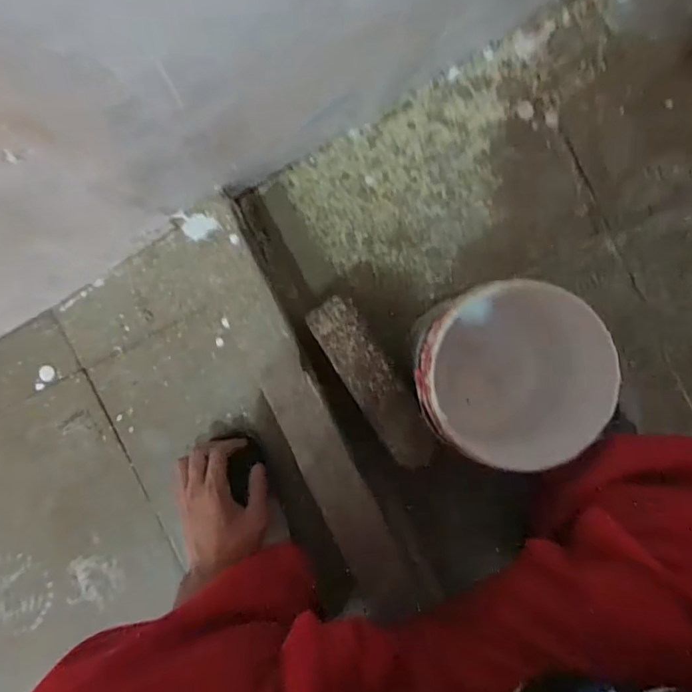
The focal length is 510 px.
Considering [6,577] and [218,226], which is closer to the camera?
[218,226]

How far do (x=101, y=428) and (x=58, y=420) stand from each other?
52mm

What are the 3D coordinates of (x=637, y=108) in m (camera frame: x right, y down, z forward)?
(0.376, -0.307, 0.660)

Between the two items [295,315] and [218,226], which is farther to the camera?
[295,315]

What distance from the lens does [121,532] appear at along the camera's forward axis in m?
0.64

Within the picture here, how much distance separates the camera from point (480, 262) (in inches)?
26.23

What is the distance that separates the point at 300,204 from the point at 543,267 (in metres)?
0.33

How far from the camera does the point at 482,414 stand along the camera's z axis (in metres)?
0.65

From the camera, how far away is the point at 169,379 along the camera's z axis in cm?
63.1

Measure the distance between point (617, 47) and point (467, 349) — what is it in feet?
1.41

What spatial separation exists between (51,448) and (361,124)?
558 mm

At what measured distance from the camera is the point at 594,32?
64.7 cm

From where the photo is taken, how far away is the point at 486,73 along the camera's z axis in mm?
647

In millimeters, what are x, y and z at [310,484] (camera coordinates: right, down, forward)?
(-40, 156, 587)

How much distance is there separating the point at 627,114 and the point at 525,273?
242 millimetres

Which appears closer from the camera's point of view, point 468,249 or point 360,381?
point 360,381

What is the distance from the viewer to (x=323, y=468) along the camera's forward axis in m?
0.58

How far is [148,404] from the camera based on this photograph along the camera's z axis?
2.076ft

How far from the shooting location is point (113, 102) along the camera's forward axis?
1.135 ft

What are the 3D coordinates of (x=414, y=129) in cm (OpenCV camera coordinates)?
(8.8, -27.8, 65.1)

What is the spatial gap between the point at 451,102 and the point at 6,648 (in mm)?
873
